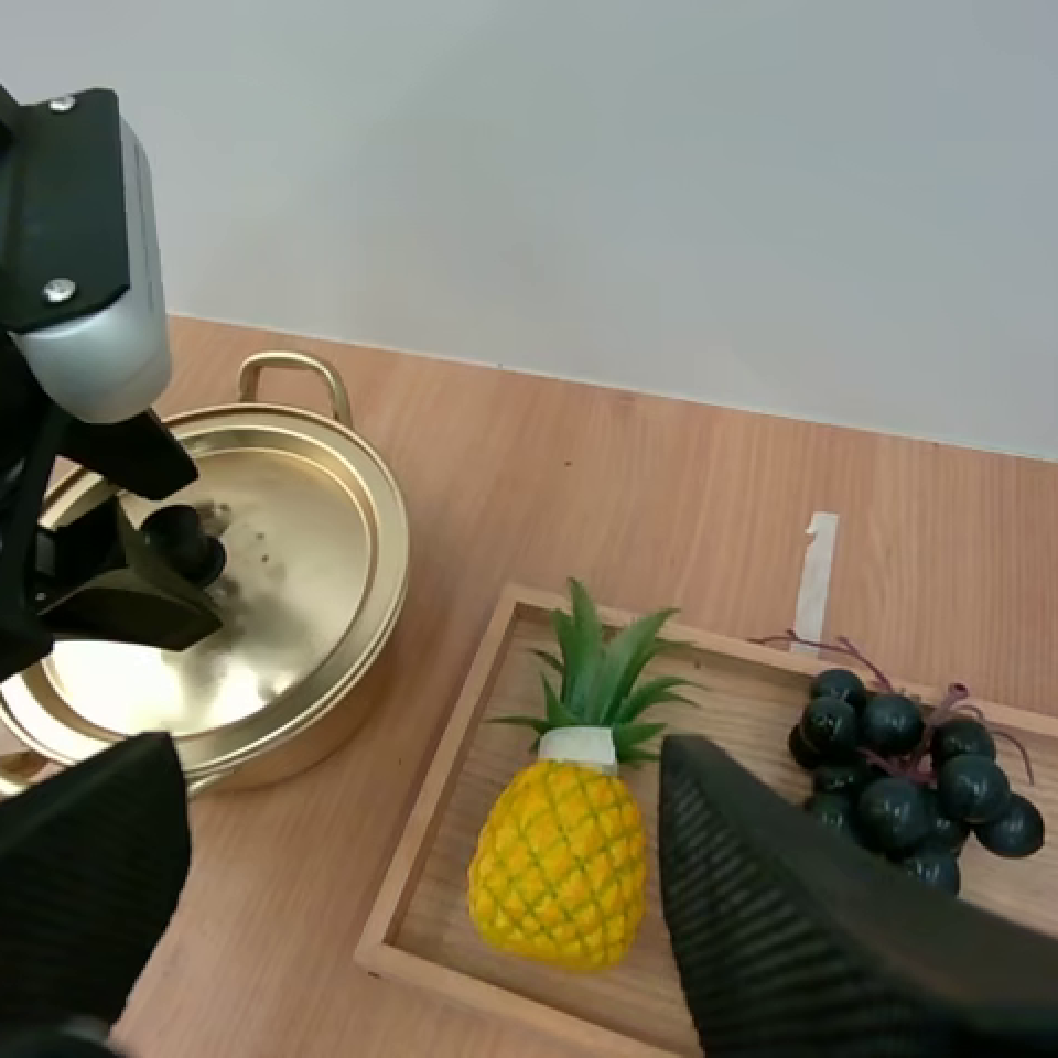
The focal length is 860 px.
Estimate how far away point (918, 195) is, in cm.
33.2
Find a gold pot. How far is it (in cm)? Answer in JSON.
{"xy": [296, 494], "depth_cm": 35.6}
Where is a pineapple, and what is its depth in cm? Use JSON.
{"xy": [560, 858], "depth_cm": 26.8}
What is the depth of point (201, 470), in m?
0.37
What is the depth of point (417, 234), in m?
0.43
